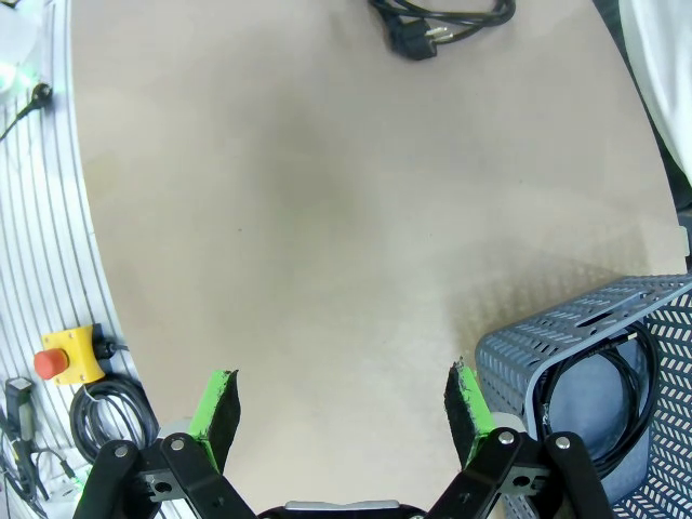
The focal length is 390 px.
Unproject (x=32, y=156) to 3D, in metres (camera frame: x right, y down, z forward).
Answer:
(-0.490, -0.174, 0.455)

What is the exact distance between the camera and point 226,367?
1.081ft

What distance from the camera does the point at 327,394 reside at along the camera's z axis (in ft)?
1.089

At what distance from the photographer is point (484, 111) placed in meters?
0.325

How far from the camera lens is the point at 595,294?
31.6 centimetres

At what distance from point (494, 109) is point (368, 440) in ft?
1.071

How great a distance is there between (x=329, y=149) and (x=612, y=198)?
0.288 m

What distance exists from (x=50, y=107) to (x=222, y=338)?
0.489 metres

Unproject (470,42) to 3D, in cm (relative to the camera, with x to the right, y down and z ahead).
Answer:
(12.1, -21.7, 32.2)

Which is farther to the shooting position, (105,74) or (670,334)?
(105,74)

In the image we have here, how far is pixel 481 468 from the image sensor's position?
7.9cm

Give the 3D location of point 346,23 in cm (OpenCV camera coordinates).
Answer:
(0.1, -23.0, 32.0)

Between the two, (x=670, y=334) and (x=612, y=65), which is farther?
(x=612, y=65)

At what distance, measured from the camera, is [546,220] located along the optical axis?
33.0 cm

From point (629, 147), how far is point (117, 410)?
28.18 inches

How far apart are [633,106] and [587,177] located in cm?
12.4

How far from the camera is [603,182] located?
329mm

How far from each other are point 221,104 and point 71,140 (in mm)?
322

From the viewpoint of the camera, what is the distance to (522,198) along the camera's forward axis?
0.329 m

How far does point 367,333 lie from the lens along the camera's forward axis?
1.084ft
